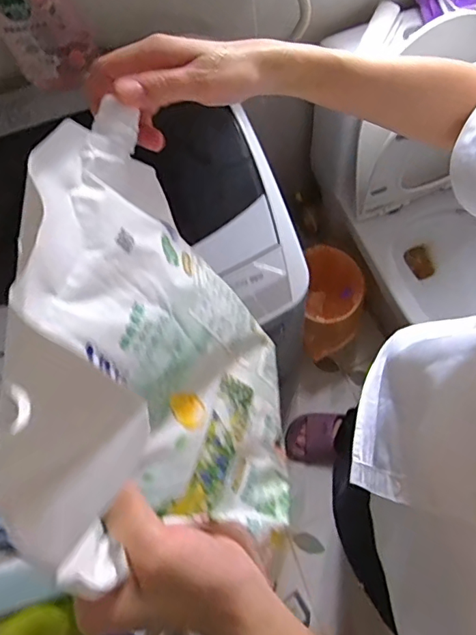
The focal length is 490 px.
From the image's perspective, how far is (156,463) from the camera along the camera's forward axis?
0.31m

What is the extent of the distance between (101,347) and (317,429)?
114.5 centimetres

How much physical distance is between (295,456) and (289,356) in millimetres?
252

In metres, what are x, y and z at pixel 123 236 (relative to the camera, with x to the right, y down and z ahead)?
(-0.062, -0.046, 0.273)

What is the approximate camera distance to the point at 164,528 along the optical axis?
284 mm

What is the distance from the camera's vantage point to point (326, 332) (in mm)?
1263

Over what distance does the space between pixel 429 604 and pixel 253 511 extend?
0.18 meters

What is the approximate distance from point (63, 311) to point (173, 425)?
0.11 meters

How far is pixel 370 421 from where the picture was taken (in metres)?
0.57

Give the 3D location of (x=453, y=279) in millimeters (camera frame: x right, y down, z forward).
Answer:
(579, -103, 1263)

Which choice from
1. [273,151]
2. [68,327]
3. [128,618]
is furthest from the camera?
[273,151]

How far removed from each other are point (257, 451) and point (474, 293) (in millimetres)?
1074

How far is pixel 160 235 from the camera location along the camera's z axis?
0.30 meters

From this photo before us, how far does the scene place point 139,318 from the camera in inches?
10.93

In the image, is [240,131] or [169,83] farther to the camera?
[240,131]

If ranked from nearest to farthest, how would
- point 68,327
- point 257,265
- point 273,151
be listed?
point 68,327
point 257,265
point 273,151

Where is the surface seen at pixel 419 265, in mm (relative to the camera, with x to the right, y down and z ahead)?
(495, -144, 1286)

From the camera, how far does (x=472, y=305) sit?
4.049 ft

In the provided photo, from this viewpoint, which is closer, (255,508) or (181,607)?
(181,607)

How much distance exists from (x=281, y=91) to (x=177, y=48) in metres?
0.08

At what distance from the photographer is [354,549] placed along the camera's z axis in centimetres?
61.0

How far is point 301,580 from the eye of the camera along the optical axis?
1300mm

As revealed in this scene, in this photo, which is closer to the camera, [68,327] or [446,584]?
[68,327]
